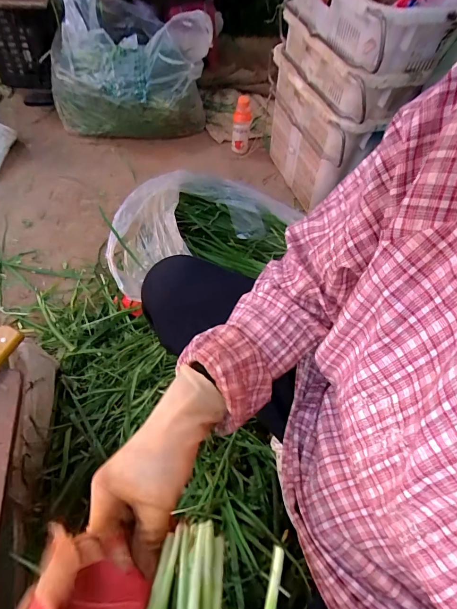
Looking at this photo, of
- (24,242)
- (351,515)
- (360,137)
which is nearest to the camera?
(351,515)

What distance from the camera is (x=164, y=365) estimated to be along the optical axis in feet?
2.508

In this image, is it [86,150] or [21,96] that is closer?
[86,150]

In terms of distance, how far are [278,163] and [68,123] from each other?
2.592 feet

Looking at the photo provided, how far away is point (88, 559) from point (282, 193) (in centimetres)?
119.6

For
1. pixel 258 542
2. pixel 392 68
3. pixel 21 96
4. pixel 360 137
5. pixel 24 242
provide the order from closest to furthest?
pixel 258 542, pixel 392 68, pixel 360 137, pixel 24 242, pixel 21 96

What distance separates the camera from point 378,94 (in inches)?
30.72

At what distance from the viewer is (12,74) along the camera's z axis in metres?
1.326

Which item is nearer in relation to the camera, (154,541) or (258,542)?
(154,541)

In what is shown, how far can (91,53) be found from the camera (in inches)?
43.74

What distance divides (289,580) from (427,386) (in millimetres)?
398

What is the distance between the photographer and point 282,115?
1.083 m

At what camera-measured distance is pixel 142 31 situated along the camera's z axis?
129.0cm

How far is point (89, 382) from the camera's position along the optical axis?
71.1cm

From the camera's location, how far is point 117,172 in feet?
3.745

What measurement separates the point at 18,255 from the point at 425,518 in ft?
3.555

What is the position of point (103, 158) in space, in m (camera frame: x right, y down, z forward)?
(-0.428, -0.502, 1.168)

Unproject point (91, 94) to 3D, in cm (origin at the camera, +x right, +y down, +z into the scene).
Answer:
(-46.6, -71.6, 115.8)

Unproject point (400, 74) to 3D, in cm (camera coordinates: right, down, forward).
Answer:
(38.2, -51.2, 75.5)

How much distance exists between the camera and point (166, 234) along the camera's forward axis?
793 mm

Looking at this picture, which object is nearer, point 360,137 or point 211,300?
point 211,300

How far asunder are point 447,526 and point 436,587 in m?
0.048

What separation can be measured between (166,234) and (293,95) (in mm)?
579
